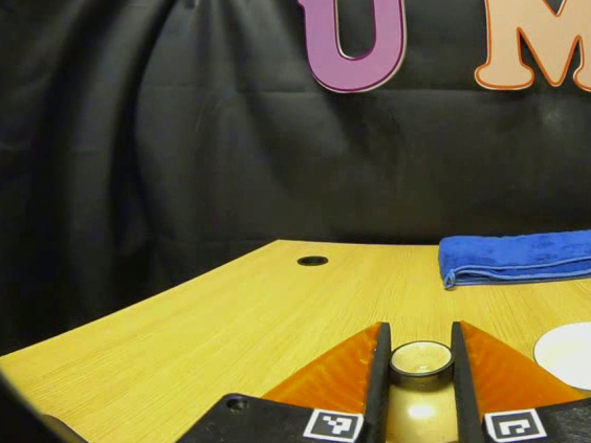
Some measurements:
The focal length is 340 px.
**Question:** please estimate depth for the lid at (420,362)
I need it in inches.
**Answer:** 4.5 in

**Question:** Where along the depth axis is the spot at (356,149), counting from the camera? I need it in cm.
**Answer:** 63.8 cm

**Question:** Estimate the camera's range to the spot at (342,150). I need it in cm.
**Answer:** 65.0 cm

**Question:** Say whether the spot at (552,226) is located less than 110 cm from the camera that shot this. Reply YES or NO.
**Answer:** YES

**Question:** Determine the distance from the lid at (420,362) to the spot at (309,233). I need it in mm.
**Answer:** 611 mm

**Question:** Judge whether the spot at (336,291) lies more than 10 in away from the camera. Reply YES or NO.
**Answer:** YES

